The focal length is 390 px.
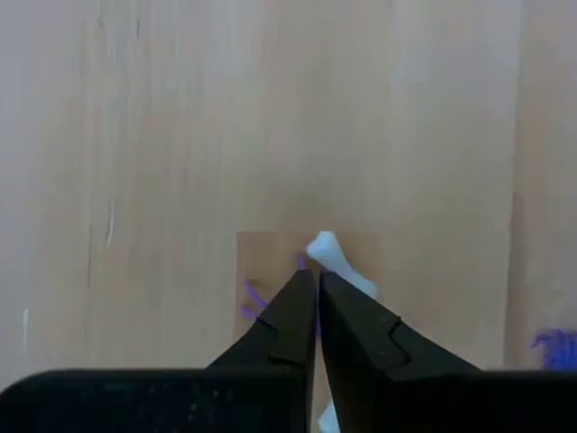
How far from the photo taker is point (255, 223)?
11.3 cm

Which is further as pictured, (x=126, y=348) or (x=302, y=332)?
(x=126, y=348)

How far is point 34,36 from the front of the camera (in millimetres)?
103

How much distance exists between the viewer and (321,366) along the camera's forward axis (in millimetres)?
117

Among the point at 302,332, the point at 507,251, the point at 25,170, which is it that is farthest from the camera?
the point at 507,251

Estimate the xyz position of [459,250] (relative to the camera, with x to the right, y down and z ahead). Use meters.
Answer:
(0.054, 0.011, 0.123)

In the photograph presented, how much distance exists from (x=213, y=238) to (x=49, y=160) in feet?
0.162

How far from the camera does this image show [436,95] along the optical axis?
0.393ft

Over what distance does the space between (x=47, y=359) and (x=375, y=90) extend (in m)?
0.122

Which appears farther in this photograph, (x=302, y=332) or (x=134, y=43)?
(x=134, y=43)

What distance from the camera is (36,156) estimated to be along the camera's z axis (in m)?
0.105

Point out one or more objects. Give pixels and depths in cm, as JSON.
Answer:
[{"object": "small white bone", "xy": [333, 255], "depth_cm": 11.6}]

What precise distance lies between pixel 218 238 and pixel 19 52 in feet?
0.240

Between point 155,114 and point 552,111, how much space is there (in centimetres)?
12.3

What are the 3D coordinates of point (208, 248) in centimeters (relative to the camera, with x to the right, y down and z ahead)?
(-2.3, 0.9, 11.2)

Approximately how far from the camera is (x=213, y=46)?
4.33 inches

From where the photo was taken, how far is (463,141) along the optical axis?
12.1 centimetres

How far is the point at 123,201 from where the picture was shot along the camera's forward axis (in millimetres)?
108
